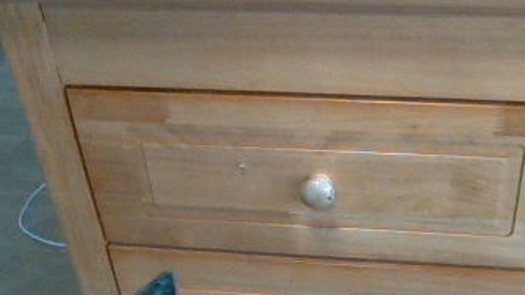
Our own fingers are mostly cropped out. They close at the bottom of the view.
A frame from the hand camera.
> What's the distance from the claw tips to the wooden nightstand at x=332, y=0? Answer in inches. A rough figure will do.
12 inches, roughly.
